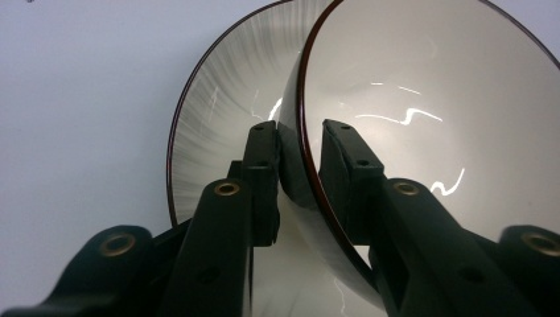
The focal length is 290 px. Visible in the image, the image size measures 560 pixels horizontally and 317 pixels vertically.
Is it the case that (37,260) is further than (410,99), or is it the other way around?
(410,99)

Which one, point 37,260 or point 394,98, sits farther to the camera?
point 394,98

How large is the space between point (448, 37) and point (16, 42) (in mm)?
189

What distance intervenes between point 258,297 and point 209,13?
149 millimetres

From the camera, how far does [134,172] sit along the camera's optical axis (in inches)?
4.98

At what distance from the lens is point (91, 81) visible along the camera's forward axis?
0.133m

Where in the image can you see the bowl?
(423,106)

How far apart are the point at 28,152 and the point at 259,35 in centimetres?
11.1

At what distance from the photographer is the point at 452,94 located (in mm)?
136

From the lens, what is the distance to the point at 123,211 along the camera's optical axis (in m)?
0.121

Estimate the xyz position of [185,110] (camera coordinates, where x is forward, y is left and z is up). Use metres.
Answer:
(0.110, 0.036, 0.019)

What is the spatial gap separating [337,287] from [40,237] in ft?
0.406

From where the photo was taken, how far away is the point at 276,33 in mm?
140

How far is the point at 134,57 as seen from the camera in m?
0.142

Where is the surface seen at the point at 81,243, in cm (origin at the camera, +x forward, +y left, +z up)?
(11.3, 7.9, -3.4)

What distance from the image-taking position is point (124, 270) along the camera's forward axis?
0.158 feet

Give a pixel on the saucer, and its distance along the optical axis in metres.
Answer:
[218, 111], 0.127 metres

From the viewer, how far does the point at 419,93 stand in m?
0.143

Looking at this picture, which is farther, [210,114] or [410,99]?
[410,99]
